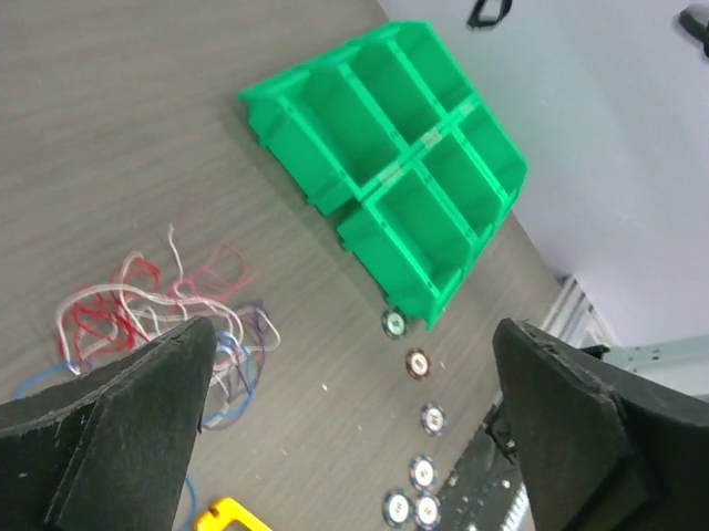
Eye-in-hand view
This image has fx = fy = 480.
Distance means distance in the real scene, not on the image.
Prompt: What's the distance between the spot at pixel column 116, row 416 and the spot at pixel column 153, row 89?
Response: roughly 20.3 inches

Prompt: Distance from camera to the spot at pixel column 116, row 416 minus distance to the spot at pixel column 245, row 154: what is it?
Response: roughly -18.8 inches

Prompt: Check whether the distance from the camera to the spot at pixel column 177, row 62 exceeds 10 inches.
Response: yes

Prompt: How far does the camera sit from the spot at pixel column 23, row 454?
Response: roughly 2.5 inches

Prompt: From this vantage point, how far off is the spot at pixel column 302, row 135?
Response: roughly 20.8 inches

